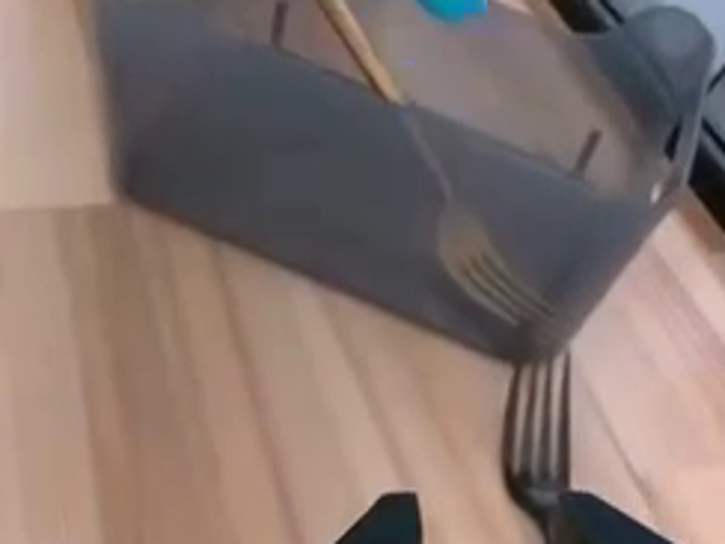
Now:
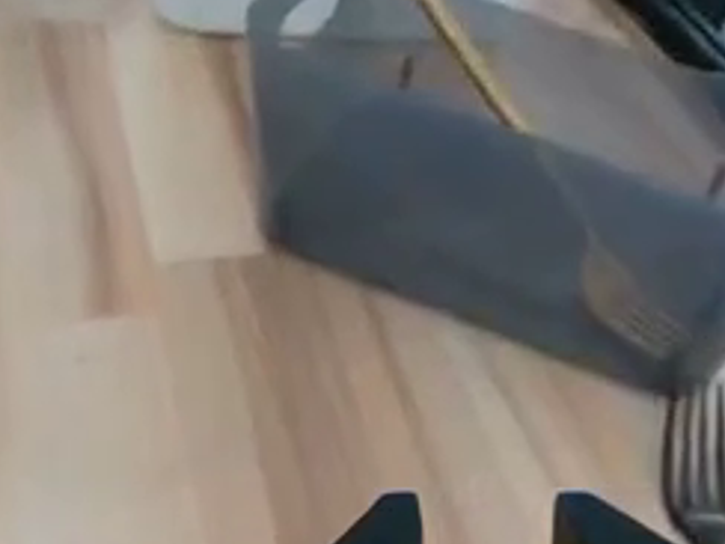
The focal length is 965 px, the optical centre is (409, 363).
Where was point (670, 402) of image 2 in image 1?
[515, 371]
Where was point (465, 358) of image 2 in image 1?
[313, 318]
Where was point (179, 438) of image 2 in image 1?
[0, 396]
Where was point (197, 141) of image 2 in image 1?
[50, 79]
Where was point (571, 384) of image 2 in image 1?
[421, 349]
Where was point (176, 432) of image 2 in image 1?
out of view
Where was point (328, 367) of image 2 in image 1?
[167, 324]
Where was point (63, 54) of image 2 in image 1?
out of view
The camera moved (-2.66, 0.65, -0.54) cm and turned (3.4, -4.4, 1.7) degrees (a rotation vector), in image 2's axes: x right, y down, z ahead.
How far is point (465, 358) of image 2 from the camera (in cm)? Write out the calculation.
In image 1: (313, 318)
Lens distortion: small
Corrected for the turn = (313, 318) rotated by (-3.4, 4.4, -1.7) degrees = (387, 377)
Parallax in x = 387 - 465 = -78 px
Pixels from centre = 387 - 409 = -22 px
Depth = (focal length * move right - pixels from centre * move ahead) / parallax = (965 * (-2.66) - (-22) * (-0.54)) / (-78) = (-2566.9 - 11.88) / (-78) = -2578.78 / (-78) = 33.1 cm
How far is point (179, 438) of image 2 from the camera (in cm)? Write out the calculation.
In image 1: (0, 396)
Lens distortion: small
Corrected for the turn = (0, 396) rotated by (-3.4, 4.4, -1.7) degrees = (85, 463)
Parallax in x = 85 - 179 = -94 px
Pixels from centre = 85 - 409 = -324 px
Depth = (focal length * move right - pixels from centre * move ahead) / parallax = (965 * (-2.66) - (-324) * (-0.54)) / (-94) = (-2566.9 - 174.96) / (-94) = -2741.86 / (-94) = 29.2 cm
